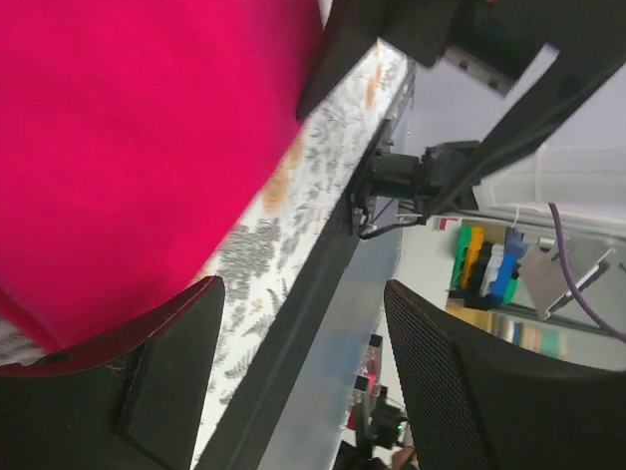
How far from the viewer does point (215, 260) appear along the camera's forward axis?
23.6 centimetres

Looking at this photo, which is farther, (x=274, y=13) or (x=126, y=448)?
(x=274, y=13)

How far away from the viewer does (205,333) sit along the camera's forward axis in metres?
0.124

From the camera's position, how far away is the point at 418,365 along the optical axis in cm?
10.2

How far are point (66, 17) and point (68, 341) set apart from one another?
0.324 feet

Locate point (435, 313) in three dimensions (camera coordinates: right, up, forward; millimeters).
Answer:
(32, -21, 103)

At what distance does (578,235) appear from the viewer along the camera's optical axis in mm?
788

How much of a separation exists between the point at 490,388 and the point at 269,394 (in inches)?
12.95

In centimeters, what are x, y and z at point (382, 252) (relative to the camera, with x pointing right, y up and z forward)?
(14.1, -3.7, 80.3)

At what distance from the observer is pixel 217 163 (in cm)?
16.8

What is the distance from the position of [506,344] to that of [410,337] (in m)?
0.029

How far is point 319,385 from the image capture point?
0.531 m

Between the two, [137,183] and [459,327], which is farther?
[137,183]

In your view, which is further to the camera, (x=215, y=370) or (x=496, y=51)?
(x=215, y=370)

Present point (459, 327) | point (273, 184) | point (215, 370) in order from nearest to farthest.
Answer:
point (459, 327) < point (215, 370) < point (273, 184)

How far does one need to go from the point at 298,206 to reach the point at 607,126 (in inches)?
24.03

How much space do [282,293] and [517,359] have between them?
0.917 feet

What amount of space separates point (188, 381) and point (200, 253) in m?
0.075

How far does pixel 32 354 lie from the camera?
13.5 centimetres

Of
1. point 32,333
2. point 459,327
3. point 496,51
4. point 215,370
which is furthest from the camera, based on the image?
point 215,370

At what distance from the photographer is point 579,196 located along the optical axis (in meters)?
0.416

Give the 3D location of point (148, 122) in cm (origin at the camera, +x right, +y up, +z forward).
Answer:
(-5.7, 3.9, 13.4)

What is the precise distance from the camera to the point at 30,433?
50 mm
